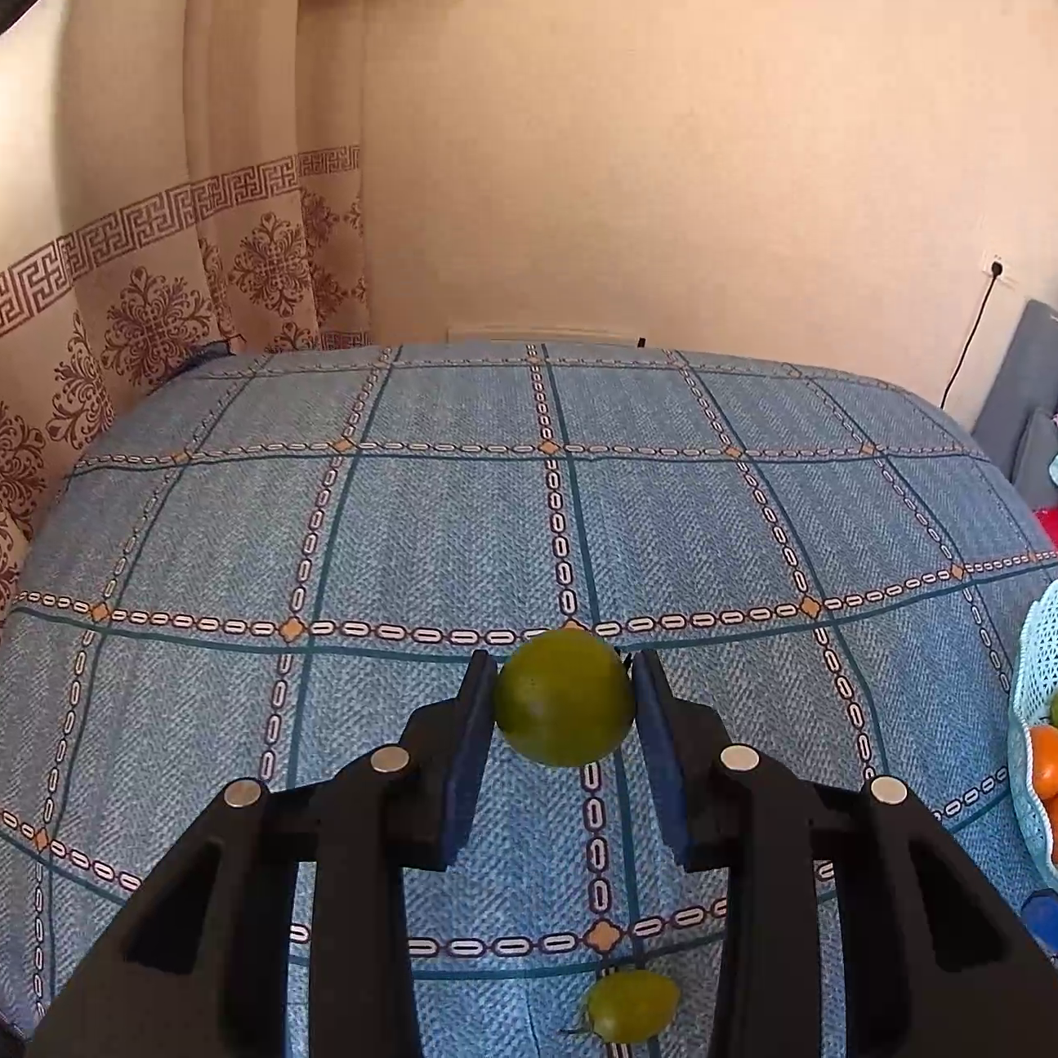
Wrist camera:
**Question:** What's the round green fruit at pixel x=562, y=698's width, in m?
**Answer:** I'd put it at 0.033 m.

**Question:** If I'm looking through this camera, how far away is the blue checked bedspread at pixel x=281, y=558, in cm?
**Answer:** Roughly 22.6 cm.

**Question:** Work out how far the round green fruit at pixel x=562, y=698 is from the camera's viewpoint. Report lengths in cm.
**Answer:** About 10.8 cm from the camera.

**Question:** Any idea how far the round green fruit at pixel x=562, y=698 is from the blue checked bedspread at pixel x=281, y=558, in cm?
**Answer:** Roughly 18.7 cm in a straight line.

